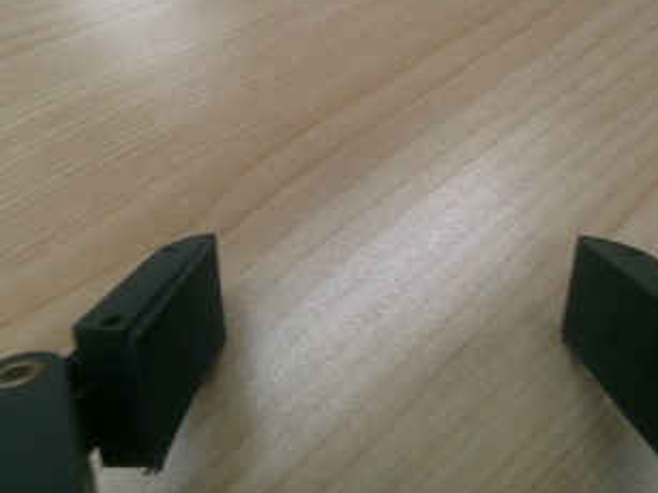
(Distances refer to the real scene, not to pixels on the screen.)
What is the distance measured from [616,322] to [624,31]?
120 millimetres

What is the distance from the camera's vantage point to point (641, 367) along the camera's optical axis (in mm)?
69

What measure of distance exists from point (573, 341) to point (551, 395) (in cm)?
1.2

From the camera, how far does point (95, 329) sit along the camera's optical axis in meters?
0.062

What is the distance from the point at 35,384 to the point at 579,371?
9.9 cm

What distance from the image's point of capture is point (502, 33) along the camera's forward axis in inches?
5.80

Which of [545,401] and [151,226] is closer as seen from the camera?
[545,401]

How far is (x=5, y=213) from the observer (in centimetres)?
12.3

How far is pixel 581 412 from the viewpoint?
0.306 ft

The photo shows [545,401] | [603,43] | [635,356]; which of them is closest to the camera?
[635,356]

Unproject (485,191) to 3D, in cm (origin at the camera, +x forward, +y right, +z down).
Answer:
(11.9, 4.1, -1.4)

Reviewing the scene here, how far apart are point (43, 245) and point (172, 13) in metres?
0.090

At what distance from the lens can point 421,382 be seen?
9.8 centimetres

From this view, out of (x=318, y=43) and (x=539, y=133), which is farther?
(x=318, y=43)

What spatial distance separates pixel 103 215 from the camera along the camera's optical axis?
121 mm

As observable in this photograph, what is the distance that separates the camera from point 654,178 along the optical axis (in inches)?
4.67

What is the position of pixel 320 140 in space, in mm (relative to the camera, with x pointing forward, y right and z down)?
(129, -2, -29)

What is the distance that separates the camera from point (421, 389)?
0.320 ft

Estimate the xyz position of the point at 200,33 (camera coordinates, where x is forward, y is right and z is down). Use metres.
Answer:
(0.153, -0.042, -0.069)

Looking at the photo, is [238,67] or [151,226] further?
[238,67]

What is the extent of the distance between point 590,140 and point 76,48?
0.524 ft

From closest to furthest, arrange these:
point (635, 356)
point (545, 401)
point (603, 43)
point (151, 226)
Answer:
point (635, 356), point (545, 401), point (151, 226), point (603, 43)

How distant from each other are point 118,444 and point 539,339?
0.084 metres
